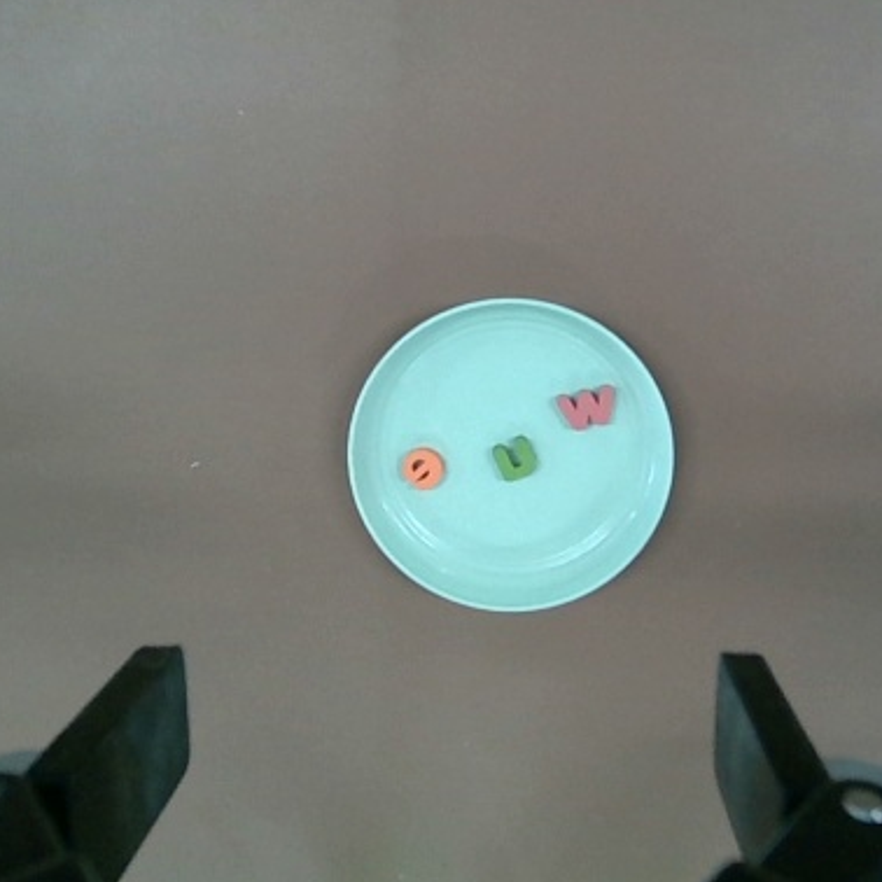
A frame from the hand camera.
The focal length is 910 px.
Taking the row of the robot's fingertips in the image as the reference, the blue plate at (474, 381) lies above it.
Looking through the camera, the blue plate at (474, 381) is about 55.9 cm away.
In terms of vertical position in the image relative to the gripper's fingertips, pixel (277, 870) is further down.
